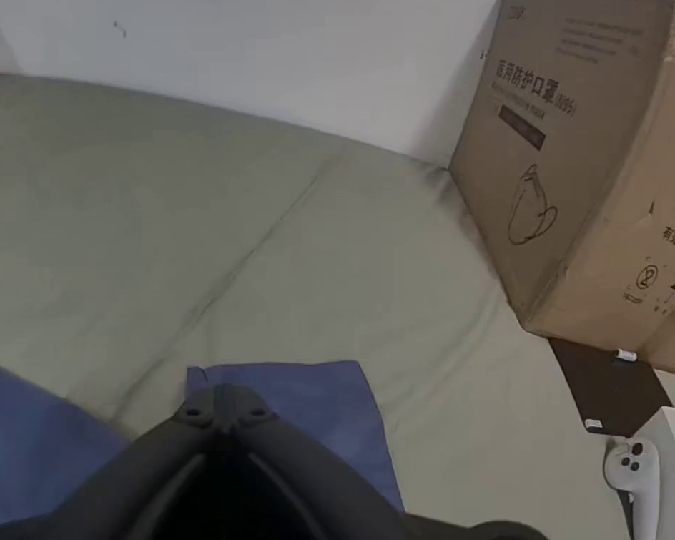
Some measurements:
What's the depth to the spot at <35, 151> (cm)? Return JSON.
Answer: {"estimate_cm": 52.5}
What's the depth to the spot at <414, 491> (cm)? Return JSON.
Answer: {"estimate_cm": 31.5}
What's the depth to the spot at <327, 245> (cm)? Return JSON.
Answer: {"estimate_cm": 56.4}
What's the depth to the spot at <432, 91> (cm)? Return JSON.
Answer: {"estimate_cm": 95.0}
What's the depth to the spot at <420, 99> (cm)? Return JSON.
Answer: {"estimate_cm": 96.2}
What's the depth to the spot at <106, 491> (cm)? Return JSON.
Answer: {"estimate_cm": 5.9}
